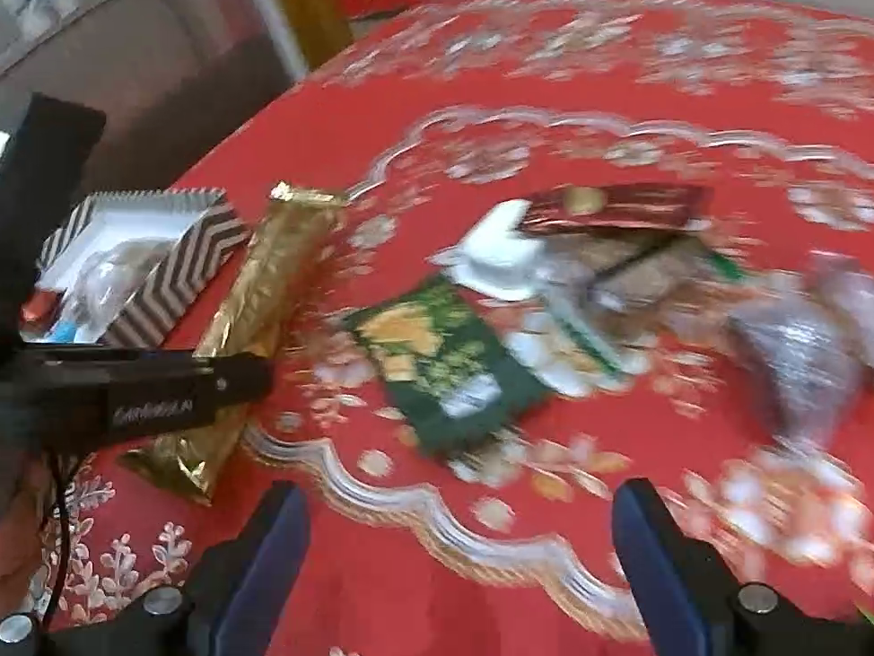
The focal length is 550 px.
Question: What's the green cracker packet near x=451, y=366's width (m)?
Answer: 0.051 meters

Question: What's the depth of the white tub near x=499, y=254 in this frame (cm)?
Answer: 24.1 centimeters

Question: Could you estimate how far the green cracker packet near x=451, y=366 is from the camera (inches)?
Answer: 8.5 inches

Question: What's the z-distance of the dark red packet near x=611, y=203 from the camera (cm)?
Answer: 22.0 centimeters

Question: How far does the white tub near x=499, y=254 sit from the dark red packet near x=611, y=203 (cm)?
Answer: 5.4 centimeters

